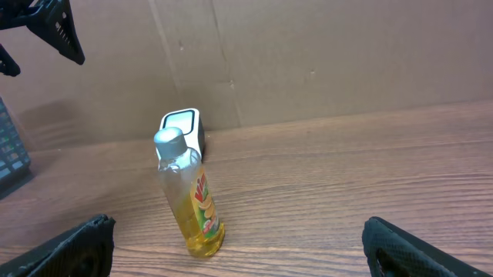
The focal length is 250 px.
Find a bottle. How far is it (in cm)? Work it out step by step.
Location: (182, 174)
Endpoints: (167, 198), (207, 185)
Size in pixels = sqrt((207 - 167)**2 + (198 - 185)**2) = 42 px
Actual size ~ 4.6 cm
Distance from the camera = focal length * actual size / size in pixels = 250 * 4.6 / 42 = 27.4 cm
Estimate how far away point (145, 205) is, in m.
0.435
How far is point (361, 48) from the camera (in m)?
0.520
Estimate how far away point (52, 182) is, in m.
0.586
